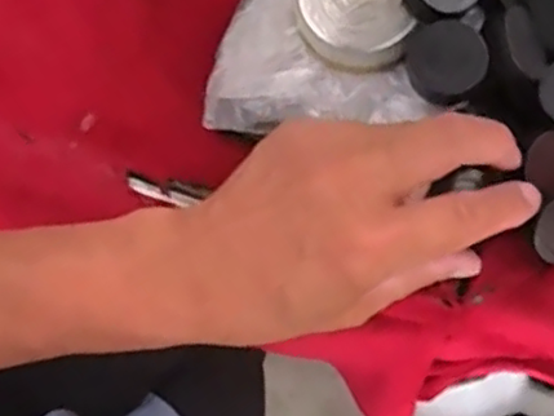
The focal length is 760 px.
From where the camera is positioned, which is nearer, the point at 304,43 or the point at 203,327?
the point at 203,327

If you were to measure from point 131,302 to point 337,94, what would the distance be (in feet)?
0.41

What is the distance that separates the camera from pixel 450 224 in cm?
28.1

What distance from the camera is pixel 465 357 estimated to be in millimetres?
386

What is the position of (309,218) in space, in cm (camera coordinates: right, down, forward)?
(1.2, 0.4, 27.4)

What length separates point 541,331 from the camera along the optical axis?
339mm

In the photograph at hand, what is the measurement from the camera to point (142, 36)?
0.40m

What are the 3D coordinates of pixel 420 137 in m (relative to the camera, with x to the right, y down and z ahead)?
(0.054, -0.026, 0.282)

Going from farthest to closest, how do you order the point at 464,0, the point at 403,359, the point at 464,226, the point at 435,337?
1. the point at 403,359
2. the point at 435,337
3. the point at 464,0
4. the point at 464,226

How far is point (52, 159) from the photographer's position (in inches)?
15.47

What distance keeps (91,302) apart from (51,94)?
0.13 metres

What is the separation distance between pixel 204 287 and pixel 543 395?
0.64 meters

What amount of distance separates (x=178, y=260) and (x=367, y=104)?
10.8 centimetres

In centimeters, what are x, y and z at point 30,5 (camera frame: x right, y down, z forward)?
(-12.1, -10.0, 40.6)

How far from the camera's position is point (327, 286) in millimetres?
277

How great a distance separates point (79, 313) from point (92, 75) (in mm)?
140

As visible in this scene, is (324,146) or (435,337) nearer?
(324,146)

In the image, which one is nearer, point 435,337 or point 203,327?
point 203,327

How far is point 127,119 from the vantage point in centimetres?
39.7

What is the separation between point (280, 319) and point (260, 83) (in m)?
0.11

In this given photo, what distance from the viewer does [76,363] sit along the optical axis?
0.49 m

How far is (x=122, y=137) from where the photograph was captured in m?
0.40

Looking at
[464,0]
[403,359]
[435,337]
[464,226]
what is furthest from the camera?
[403,359]
